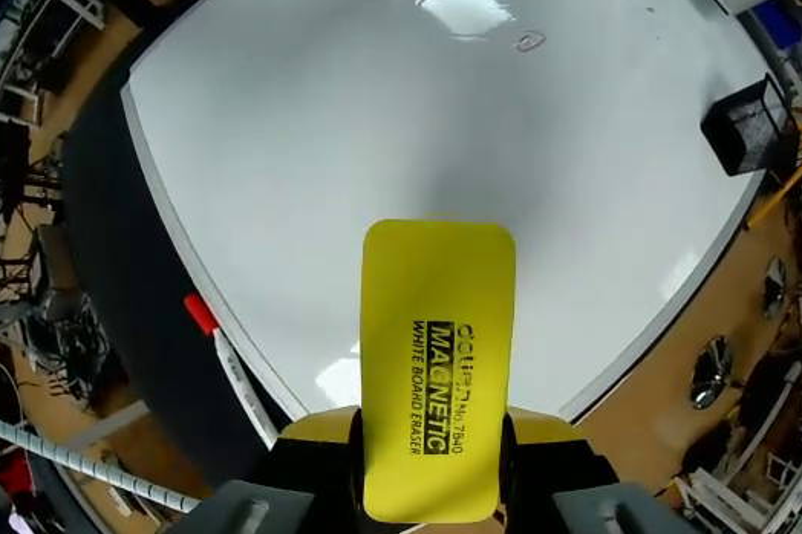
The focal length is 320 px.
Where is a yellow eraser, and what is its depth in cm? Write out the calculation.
Position in the image: (440, 279)
Edges: (361, 370), (506, 373)
Size in the image = √((506 − 361)² + (373 − 370)²) = 145 px
Actual size ≈ 4.2 cm
Depth = focal length × actual size ÷ size in the image = 320 × 4.2 ÷ 145 = 9.3 cm
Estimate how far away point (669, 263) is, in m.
0.234
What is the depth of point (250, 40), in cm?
21.0
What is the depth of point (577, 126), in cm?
22.5
